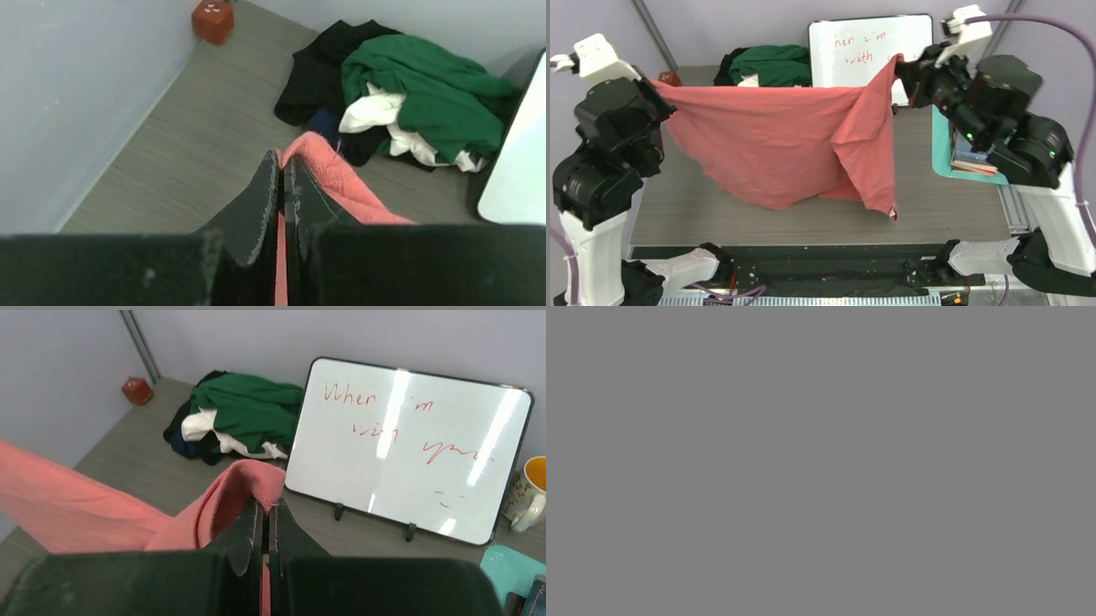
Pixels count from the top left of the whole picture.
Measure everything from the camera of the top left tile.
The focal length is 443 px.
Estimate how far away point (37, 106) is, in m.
0.479
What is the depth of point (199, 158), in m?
0.686
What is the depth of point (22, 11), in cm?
39.9
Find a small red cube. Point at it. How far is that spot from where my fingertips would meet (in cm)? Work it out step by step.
Where the fingertips would meet: pixel (285, 164), depth ≈ 14.9 cm
Small red cube: pixel (212, 20), depth ≈ 76.7 cm
Forward = object depth - fingertip depth = 76.7 - 14.9 = 61.8 cm
Right of the fingertips ≈ -14.2 cm
Down from the fingertips ≈ -17.6 cm
Distance = √(forward² + right² + down²) = √(61.8² + (-14.2)² + (-17.6)²) = 65.8 cm
